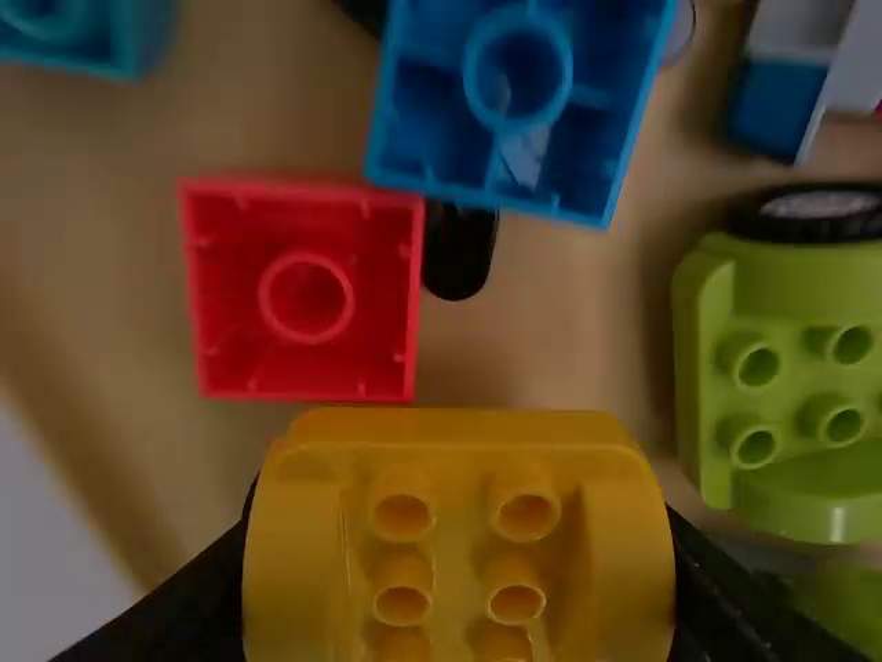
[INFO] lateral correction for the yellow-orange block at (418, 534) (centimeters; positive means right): -0.5
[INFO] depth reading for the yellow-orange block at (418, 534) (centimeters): 7.3
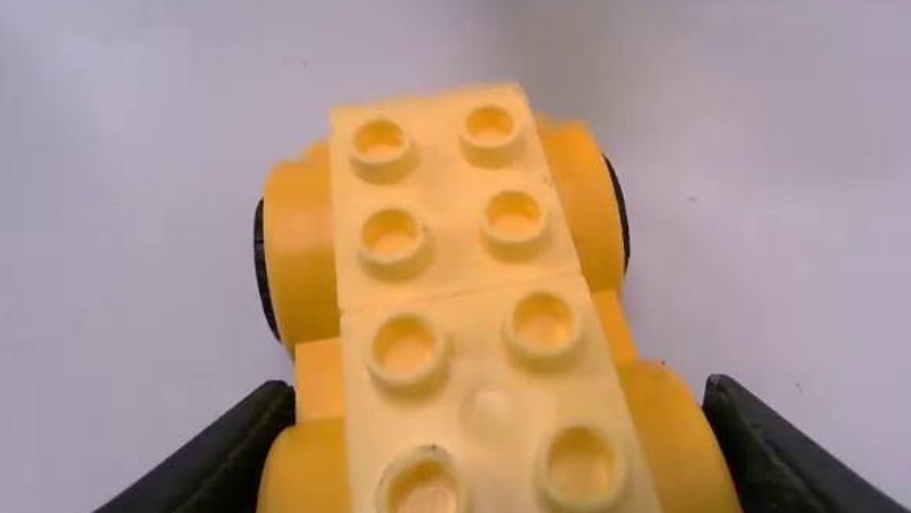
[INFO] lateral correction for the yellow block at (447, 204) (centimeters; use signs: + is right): -0.7
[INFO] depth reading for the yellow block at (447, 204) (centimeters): 9.0
